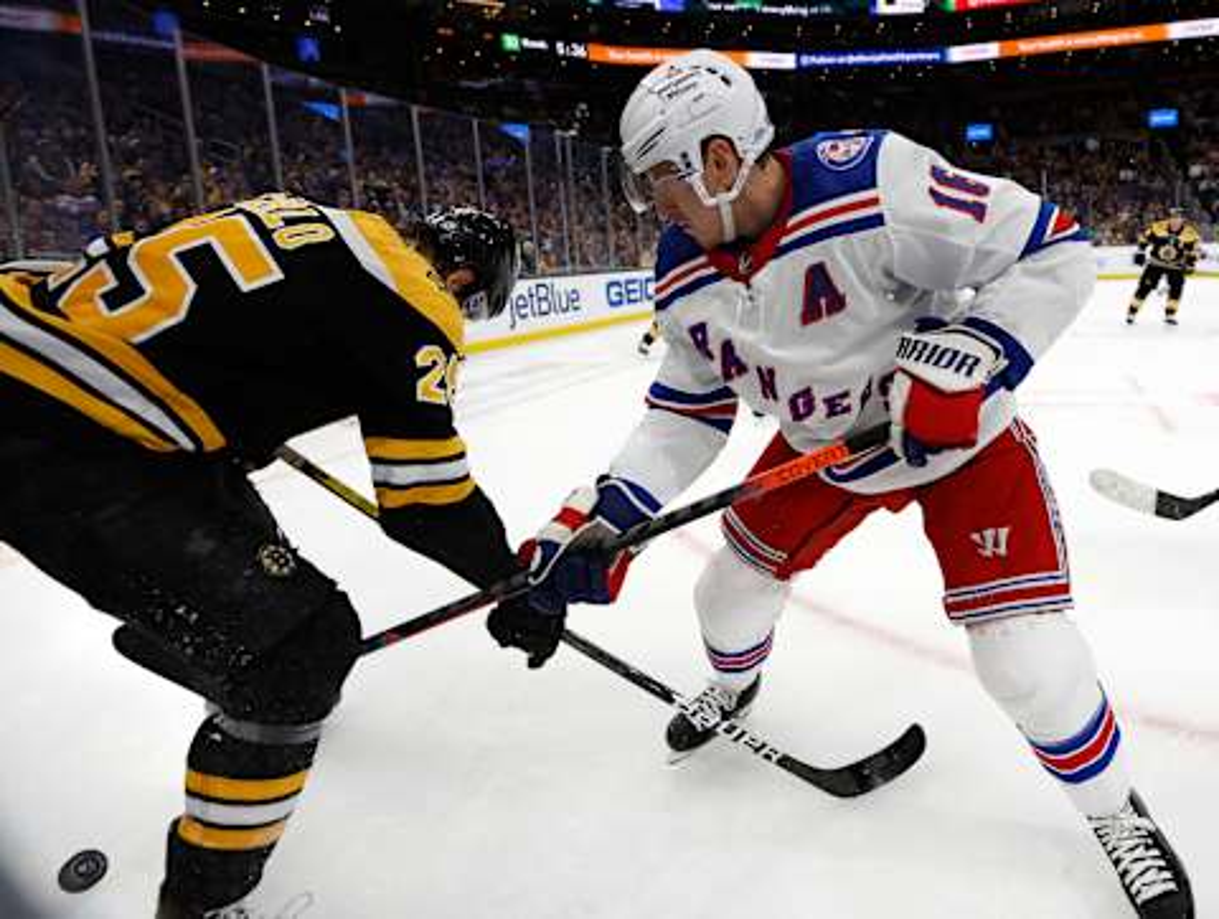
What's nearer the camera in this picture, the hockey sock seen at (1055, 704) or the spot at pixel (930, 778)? The hockey sock seen at (1055, 704)
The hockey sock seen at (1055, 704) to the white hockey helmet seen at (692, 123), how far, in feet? Approximately 3.7ft
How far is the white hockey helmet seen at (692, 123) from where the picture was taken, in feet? Approximately 6.9ft
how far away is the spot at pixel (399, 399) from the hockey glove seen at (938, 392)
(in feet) Approximately 2.8ft
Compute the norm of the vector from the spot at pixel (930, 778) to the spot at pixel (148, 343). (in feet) Approximately 5.6ft
